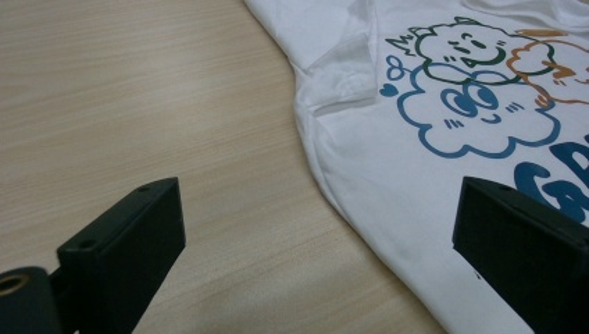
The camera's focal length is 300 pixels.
Q: How far from the camera would you say the surface at x=345, y=290 is in centimetres?
A: 12.3 cm.
Q: Estimate the extra distance from the camera to the surface at x=111, y=86 compared with the surface at x=61, y=213. Answer in centimetres.
A: 5.5 cm.
Q: What's the 3D distance the t-shirt near x=418, y=173 to the surface at x=411, y=176 in centimetres?
A: 0.5 cm.
Q: How far away does the t-shirt near x=418, y=173 sit from the point where this was shot in centimetres?
A: 15.9 cm.
Q: how far away is the surface at x=345, y=290 from the surface at x=111, y=86
Answer in centimetres.
A: 18.3 cm.
Q: What is the distance between the camera and the surface at x=411, y=176 in centimetres?
A: 15.7 cm.
Q: The surface at x=284, y=139 vs the surface at x=443, y=309, which is nearer the lens?
A: The surface at x=443, y=309.
